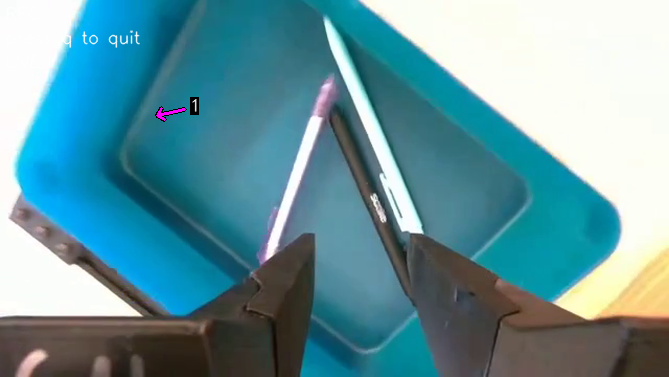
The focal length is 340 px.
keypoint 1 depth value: 23.1 centimetres
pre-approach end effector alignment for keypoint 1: Left by 13.4 centimetres, up by 2.5 centimetres
